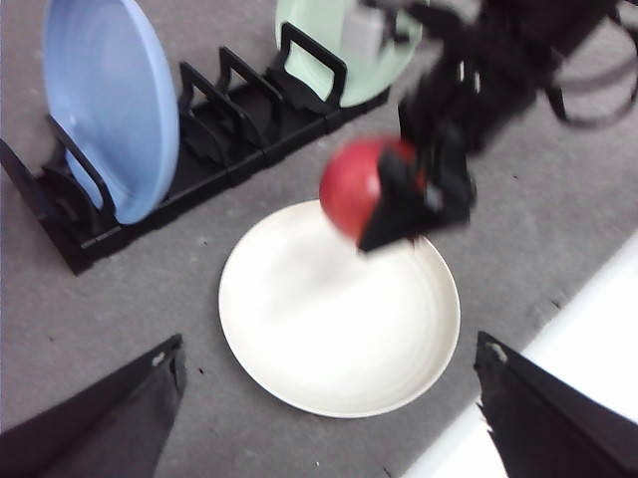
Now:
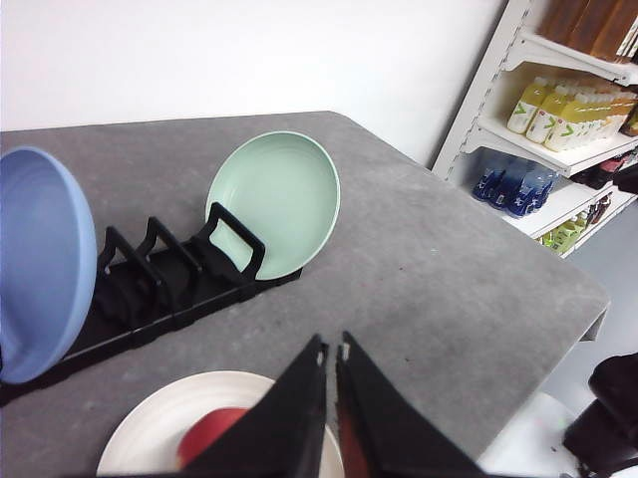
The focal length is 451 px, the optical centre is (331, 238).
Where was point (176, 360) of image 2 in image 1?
[274, 195]
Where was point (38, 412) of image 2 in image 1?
[158, 249]
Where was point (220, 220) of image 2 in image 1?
[294, 43]
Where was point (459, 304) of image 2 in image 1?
[576, 111]
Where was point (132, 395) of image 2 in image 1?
[238, 229]
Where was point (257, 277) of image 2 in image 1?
[342, 104]
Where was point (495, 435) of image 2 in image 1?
[619, 246]
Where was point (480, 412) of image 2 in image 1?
[602, 224]
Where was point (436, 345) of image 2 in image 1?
[548, 159]
